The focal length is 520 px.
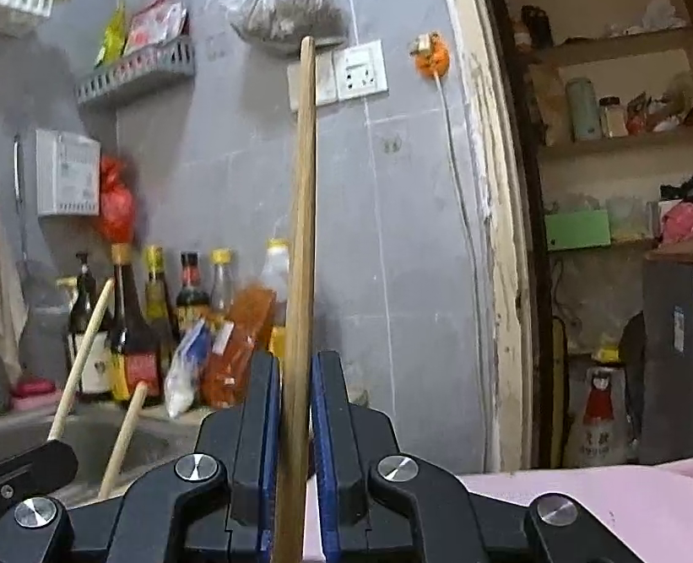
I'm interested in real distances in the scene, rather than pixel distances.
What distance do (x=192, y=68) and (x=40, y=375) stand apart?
653 mm

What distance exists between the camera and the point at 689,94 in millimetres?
1605

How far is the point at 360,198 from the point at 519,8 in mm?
1613

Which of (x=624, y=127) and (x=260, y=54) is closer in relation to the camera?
(x=260, y=54)

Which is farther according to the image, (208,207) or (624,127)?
(624,127)

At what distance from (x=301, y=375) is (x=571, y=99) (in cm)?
203.4

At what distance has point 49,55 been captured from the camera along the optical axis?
85.4 cm

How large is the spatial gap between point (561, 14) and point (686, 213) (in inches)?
37.43

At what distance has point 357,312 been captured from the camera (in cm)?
82.0

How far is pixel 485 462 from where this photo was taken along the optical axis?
0.75m

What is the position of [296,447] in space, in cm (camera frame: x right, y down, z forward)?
(-1.0, 3.5, 10.5)

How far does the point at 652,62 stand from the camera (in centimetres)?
167.2

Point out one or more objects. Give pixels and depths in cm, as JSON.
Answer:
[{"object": "open doorway", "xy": [670, 90], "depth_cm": 164.2}]

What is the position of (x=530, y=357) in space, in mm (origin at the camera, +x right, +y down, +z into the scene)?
(282, 119, 756)

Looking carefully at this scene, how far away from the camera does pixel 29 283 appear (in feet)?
2.70

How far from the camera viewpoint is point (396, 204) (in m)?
0.78

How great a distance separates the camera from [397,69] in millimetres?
753

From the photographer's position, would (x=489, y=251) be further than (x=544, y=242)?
No
